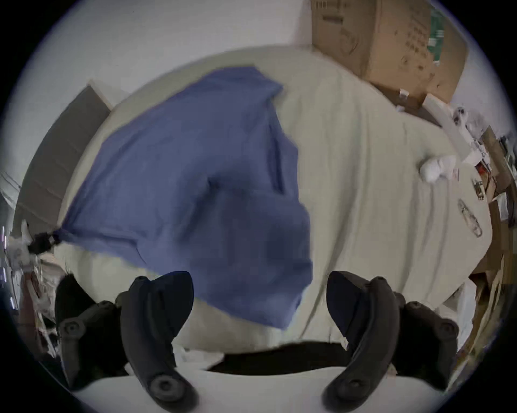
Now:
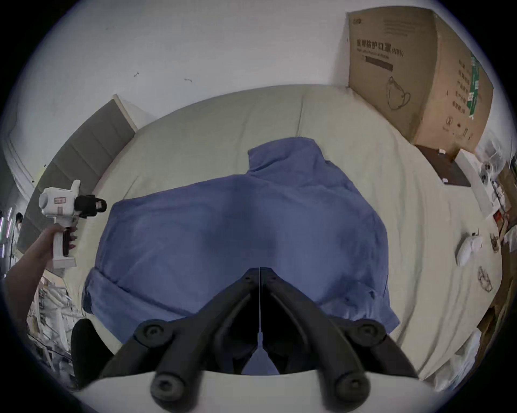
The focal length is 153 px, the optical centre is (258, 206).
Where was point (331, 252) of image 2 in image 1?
[244, 144]
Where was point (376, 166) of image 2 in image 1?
[309, 89]
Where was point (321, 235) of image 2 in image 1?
[237, 134]
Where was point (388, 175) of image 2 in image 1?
[321, 94]
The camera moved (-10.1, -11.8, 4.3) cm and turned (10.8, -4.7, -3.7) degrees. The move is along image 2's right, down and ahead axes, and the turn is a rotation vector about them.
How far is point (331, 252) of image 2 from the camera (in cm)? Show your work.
Match in image 1: (244, 144)
Lens distortion: too large to triangulate
Depth by eye ≈ 19.4 cm
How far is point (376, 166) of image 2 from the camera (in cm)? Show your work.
Match in image 1: (309, 89)
Lens distortion: too large to triangulate
Depth by eye ≈ 26.0 cm
